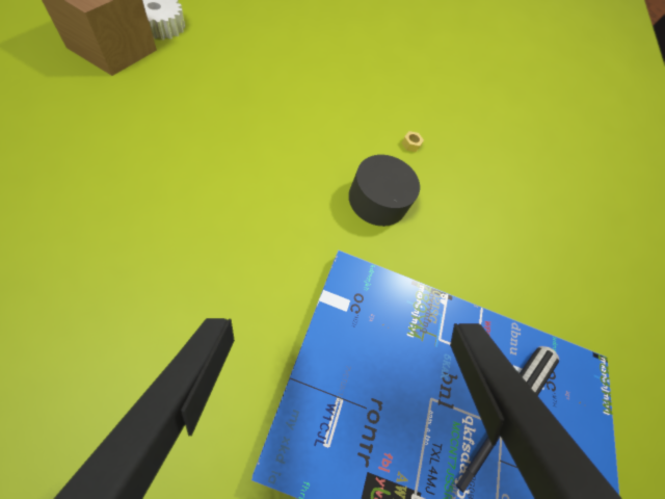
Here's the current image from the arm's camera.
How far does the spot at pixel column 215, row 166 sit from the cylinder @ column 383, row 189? 13.1 centimeters
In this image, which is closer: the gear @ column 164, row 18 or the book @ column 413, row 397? the book
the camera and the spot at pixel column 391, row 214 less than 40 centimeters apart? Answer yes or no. yes
